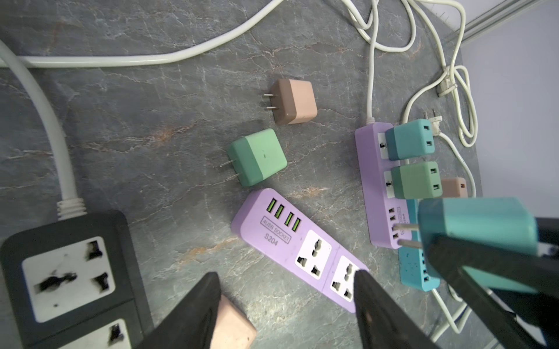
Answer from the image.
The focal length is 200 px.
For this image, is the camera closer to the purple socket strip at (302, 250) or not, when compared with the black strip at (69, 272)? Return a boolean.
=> false
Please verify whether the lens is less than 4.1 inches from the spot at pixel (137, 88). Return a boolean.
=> false
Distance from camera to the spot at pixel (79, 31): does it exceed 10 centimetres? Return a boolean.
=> true
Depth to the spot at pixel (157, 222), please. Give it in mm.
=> 162 millimetres
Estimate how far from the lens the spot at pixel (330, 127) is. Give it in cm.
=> 26.8 centimetres
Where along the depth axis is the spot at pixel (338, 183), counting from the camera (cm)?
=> 26.3 centimetres
